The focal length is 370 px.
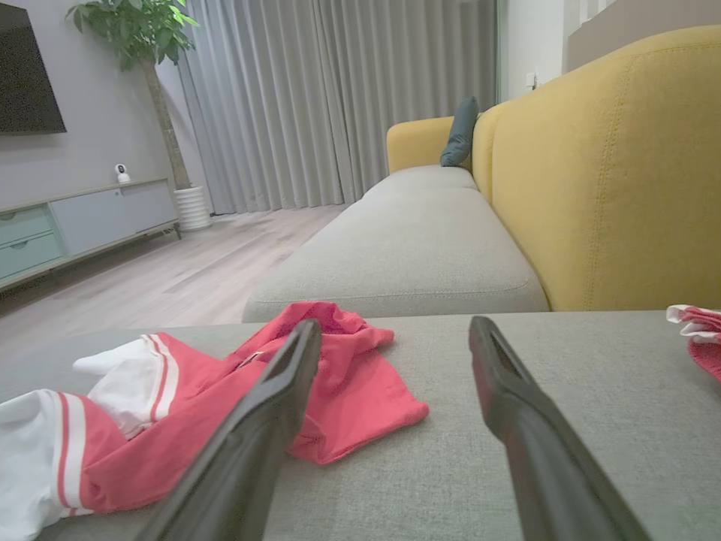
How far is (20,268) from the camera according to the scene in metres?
2.025

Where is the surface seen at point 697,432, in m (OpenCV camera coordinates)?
(0.219, 0.105, 0.211)

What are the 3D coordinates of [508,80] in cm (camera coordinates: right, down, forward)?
(109.0, -140.4, 274.9)

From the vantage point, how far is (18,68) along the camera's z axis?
2.340 meters

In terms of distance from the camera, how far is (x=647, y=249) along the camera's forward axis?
46.0 cm

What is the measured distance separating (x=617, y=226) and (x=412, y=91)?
3.399m

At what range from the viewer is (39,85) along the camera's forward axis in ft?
8.093

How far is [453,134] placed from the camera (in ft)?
7.834

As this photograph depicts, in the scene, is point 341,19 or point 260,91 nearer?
point 341,19

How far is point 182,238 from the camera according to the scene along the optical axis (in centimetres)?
319.6

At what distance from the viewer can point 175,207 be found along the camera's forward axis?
325.5 cm

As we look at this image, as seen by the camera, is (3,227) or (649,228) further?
(3,227)

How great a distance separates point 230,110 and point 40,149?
5.837 ft

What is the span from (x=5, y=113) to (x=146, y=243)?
3.936ft

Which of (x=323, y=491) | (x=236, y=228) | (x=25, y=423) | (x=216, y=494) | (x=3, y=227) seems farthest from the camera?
(x=236, y=228)

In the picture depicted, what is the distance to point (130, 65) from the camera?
318.1cm

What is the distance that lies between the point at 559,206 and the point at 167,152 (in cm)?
367.1
